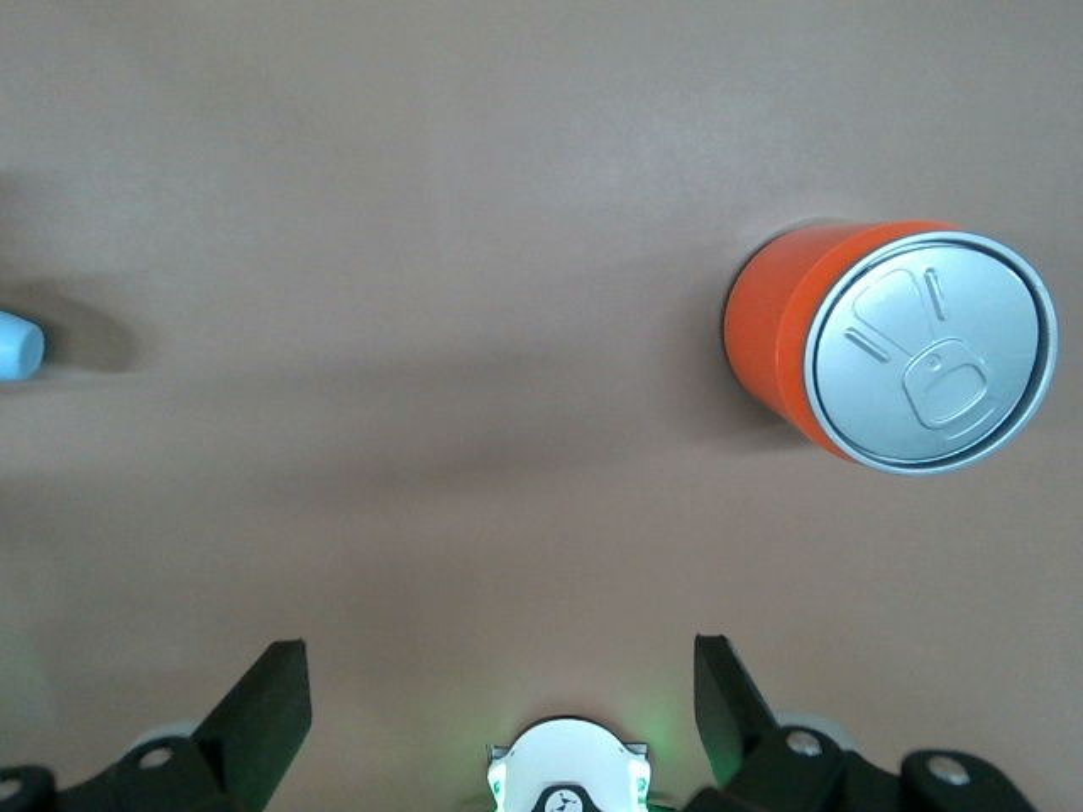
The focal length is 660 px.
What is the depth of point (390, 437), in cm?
66.4
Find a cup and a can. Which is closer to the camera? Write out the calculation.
Cup: pixel (19, 347), depth ≈ 58.1 cm
Can: pixel (889, 347), depth ≈ 42.3 cm
Depths: 42.3 < 58.1
Answer: can
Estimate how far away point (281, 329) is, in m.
0.64
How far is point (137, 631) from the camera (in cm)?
73.4
